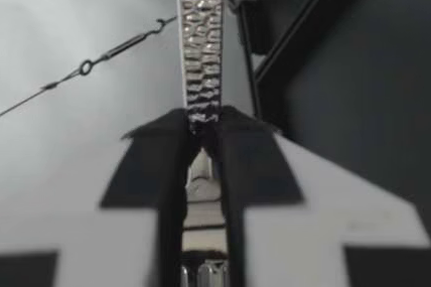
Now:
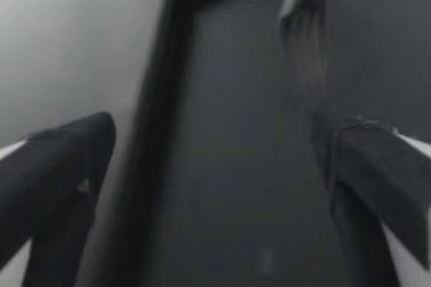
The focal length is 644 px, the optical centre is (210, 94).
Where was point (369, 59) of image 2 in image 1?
out of view
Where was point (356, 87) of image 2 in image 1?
out of view
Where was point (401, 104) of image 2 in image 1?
out of view
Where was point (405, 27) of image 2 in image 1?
out of view
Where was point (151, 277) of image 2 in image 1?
out of view
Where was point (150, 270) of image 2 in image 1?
out of view
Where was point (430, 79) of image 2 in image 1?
out of view
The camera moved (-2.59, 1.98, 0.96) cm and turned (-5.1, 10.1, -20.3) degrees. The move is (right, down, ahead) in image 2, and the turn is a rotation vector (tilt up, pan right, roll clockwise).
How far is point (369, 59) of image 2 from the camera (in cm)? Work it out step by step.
Match in image 1: out of view, so can't triangulate
Depth ≈ 46.5 cm
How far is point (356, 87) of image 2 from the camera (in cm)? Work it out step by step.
Match in image 1: out of view, so can't triangulate
Depth ≈ 46.2 cm
